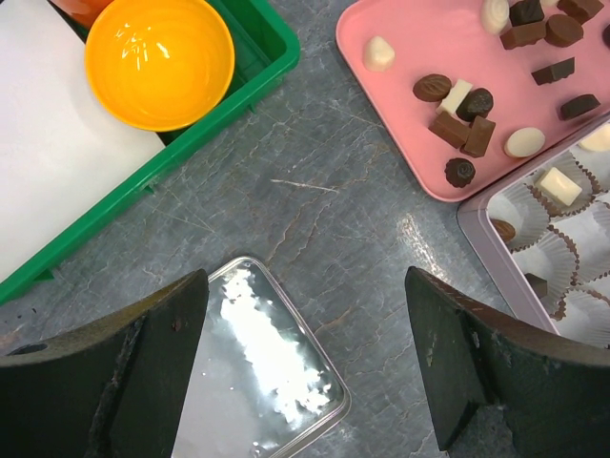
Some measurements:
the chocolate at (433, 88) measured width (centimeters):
3.6
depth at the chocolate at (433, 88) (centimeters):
36.0
